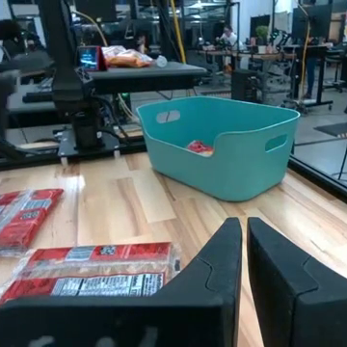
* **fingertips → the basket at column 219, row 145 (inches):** 13.7
